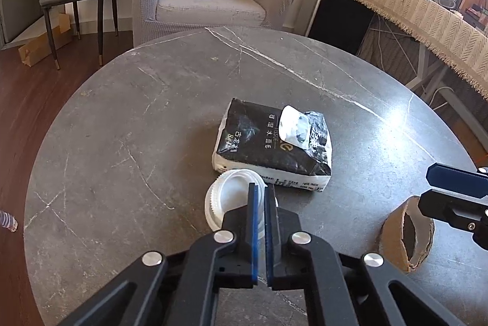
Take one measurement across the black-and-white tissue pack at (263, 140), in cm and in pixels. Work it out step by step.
Physical span ~ 7.5 cm
Edge pixels: (218, 131), (332, 155)
Span in the image = sqrt((332 - 218)**2 + (155 - 131)**2) = 116 px
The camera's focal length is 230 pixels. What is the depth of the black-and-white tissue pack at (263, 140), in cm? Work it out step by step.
Distance = focal length * physical span / span in the image = 230 * 7.5 / 116 = 14.9 cm
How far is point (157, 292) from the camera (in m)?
0.05
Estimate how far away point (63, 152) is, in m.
0.12
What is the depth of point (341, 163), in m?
0.18
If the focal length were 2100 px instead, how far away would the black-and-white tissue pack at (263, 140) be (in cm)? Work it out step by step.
Distance = focal length * physical span / span in the image = 2100 * 7.5 / 116 = 135.8 cm
